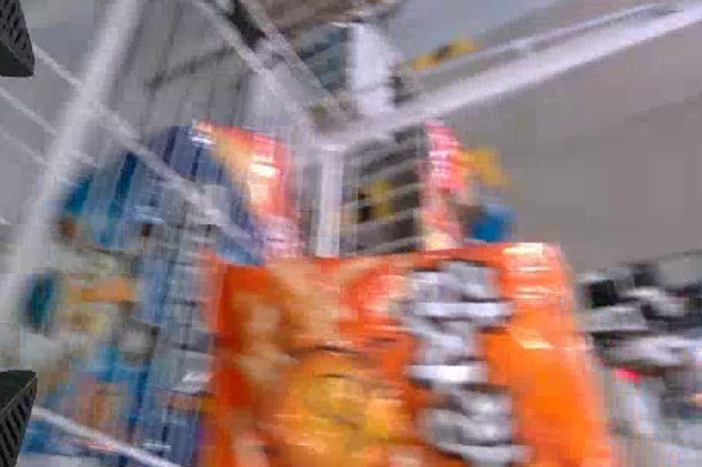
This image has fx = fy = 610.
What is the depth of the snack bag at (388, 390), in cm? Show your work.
Actual span ≈ 21.0 cm
Opposite edges: (213, 403), (591, 375)
Span in pixels = sqrt((591 - 213)^2 + (403 - 375)^2) = 379 px
Depth = focal length * actual span / span in pixels = 610 * 21.0 / 379 = 33.8 cm
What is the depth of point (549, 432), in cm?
31.0
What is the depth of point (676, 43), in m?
1.74
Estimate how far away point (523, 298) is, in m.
0.35
